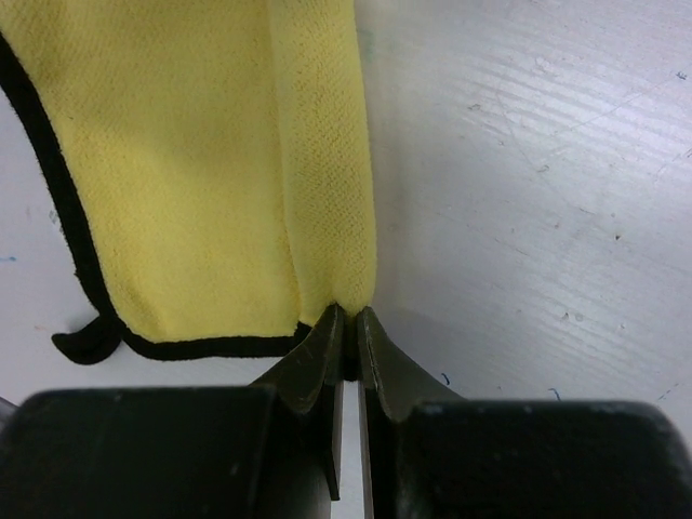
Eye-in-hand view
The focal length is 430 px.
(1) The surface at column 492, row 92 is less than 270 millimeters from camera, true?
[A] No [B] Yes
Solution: B
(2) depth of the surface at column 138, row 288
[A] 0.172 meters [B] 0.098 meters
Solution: A
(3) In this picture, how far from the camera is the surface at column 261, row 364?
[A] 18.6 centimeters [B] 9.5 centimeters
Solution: A
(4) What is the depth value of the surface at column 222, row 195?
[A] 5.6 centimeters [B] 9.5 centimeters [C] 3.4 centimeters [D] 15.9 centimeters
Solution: D
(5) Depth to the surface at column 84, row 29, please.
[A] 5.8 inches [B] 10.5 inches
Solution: A
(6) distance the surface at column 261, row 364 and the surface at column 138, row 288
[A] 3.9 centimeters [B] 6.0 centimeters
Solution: B
